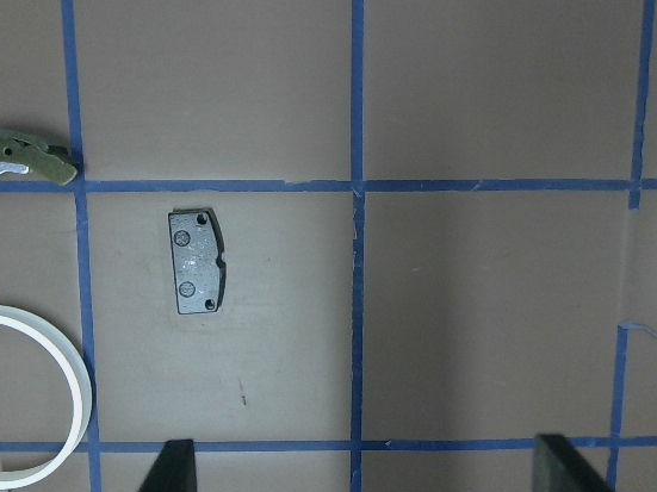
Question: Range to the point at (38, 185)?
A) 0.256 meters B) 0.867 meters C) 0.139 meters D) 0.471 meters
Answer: D) 0.471 meters

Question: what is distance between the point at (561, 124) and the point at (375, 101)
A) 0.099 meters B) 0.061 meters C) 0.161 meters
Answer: C) 0.161 meters

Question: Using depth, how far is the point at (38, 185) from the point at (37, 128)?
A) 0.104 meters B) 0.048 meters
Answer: B) 0.048 meters

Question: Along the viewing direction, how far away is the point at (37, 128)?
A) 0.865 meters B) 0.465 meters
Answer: B) 0.465 meters

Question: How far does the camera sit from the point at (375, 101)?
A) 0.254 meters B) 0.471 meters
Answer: B) 0.471 meters

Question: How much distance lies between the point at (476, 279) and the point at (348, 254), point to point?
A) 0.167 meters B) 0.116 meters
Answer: B) 0.116 meters

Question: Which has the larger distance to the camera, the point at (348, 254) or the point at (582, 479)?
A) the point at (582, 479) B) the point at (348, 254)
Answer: B) the point at (348, 254)

